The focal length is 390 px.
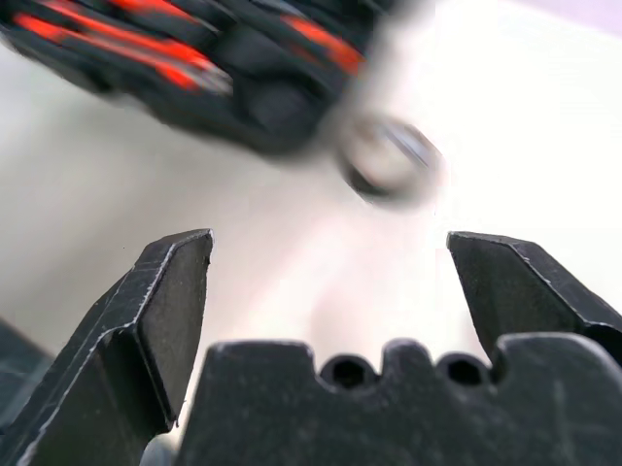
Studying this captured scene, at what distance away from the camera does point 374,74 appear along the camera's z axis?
25.5cm

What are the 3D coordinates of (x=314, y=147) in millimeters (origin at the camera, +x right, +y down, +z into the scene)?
(4, -50, 229)

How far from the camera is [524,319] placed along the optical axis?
0.239 ft

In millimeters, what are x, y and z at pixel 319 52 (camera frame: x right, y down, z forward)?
(7, -112, 241)

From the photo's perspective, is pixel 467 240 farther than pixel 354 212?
No

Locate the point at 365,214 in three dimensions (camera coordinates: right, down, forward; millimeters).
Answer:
(32, -9, 212)

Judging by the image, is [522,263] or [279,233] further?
[279,233]

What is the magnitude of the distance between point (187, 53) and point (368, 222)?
15.7 centimetres

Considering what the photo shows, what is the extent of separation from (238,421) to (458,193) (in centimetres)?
20.3

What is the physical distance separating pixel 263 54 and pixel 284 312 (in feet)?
0.525

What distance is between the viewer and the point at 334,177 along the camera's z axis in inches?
8.71

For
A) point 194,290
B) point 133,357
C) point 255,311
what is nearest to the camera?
point 133,357

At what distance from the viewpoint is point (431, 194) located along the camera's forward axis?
0.218m

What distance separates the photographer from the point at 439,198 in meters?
0.217

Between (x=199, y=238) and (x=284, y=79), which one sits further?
(x=284, y=79)

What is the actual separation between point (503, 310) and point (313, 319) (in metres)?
0.117

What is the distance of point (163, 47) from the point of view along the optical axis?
24.4 cm

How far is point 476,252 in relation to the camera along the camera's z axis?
90 millimetres

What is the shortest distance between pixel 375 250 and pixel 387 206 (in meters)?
0.028

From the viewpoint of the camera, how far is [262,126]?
214 mm

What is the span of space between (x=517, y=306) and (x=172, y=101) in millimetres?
207

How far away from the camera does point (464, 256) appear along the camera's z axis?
96 millimetres

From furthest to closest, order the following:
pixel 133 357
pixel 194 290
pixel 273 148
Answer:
pixel 273 148
pixel 194 290
pixel 133 357
